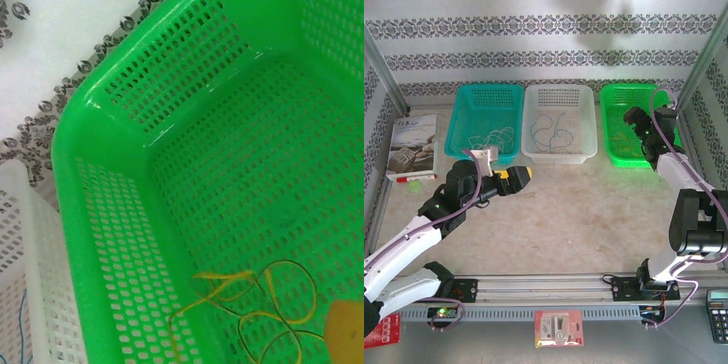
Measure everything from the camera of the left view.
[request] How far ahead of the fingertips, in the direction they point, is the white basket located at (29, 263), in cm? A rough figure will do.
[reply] 15 cm.
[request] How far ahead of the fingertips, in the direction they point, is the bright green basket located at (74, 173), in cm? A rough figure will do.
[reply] 21 cm.
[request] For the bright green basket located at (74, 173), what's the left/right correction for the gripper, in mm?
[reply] Left by 66 mm.
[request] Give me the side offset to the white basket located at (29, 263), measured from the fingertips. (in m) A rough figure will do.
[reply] Left by 0.09 m.
